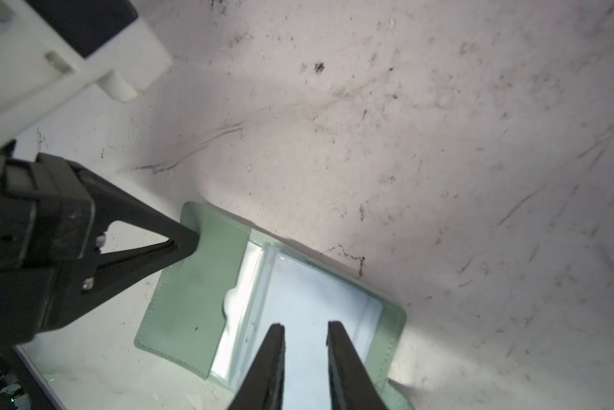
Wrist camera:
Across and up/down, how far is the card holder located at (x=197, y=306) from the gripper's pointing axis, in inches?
left by 3.0 and down by 2.0
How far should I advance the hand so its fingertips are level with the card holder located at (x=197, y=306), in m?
0.056
